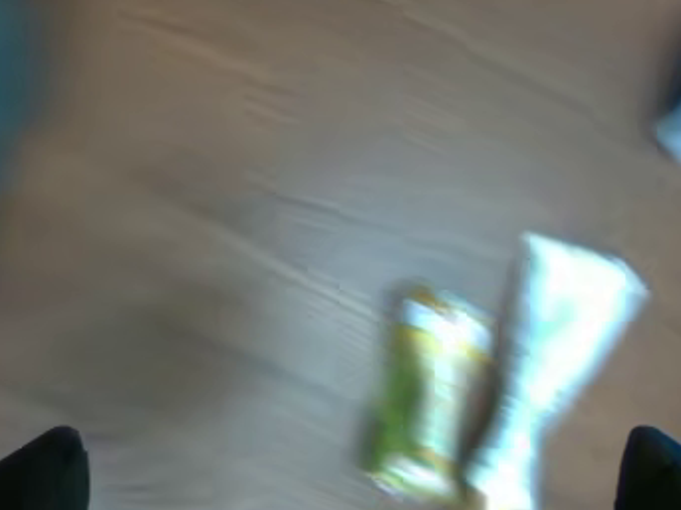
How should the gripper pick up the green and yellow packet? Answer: Gently, by its sides, without crushing it
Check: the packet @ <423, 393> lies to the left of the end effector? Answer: no
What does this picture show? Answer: A blurry view of a brownish surface with a shiny green and yellow packet beside a shiny pale silvery object, and dark gripper tips at the lower corners.
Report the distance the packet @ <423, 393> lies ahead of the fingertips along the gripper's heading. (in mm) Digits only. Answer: 268
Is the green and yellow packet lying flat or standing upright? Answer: Lying flat
